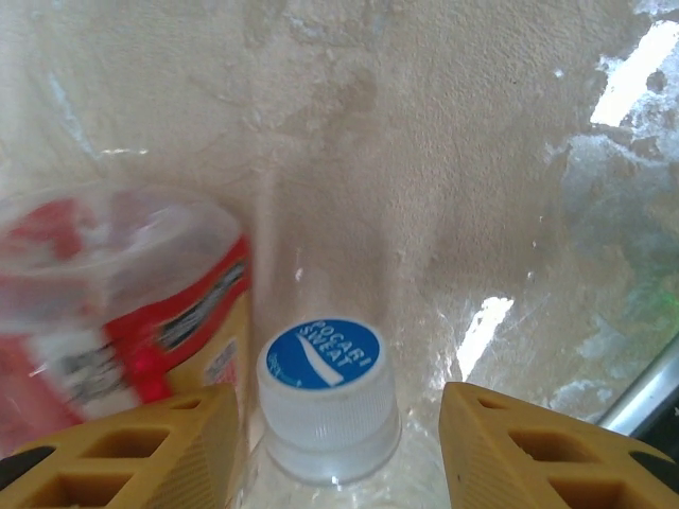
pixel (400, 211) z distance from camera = 106 millimeters
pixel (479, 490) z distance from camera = 71 millimeters
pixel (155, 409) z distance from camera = 77 millimeters
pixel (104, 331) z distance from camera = 73 millimeters
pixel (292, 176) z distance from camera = 109 millimeters
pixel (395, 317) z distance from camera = 120 millimeters
